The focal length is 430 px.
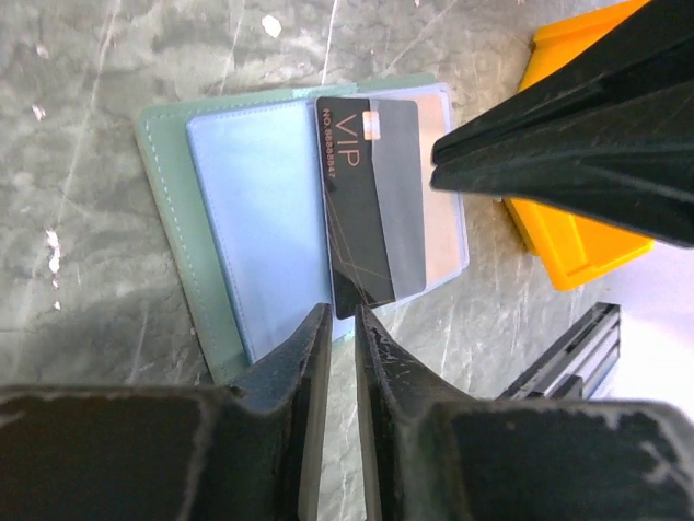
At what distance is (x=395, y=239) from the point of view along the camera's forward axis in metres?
0.186

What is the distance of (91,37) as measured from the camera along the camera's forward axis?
0.114m

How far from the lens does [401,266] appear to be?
0.623 feet

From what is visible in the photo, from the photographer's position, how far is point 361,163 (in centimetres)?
17.0

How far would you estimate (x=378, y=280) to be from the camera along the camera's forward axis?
18.2 cm

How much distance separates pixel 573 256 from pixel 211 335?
9.76 inches

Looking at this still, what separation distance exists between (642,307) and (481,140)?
1.863 feet

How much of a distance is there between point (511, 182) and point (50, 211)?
0.121m

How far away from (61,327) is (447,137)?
0.117m

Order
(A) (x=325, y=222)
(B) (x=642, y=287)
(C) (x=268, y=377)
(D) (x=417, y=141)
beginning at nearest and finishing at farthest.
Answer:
(C) (x=268, y=377) → (A) (x=325, y=222) → (D) (x=417, y=141) → (B) (x=642, y=287)

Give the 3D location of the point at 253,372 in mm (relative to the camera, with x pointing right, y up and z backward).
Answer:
(-19, -23, -88)

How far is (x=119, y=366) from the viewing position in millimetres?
124

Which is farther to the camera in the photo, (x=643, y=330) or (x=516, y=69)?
(x=643, y=330)

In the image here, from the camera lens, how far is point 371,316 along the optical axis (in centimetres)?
13.5

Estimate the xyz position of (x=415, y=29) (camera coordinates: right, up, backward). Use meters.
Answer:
(0.034, 0.116, -0.215)

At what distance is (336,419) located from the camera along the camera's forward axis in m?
0.190

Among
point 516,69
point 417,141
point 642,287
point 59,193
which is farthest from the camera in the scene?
point 642,287

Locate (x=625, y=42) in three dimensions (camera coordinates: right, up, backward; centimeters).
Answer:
(5.8, 4.5, -8.8)

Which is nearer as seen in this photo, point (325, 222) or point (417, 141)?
point (325, 222)

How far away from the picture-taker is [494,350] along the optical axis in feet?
0.993

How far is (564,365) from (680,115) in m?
0.400

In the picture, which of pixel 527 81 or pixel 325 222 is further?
pixel 527 81

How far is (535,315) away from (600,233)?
85 millimetres
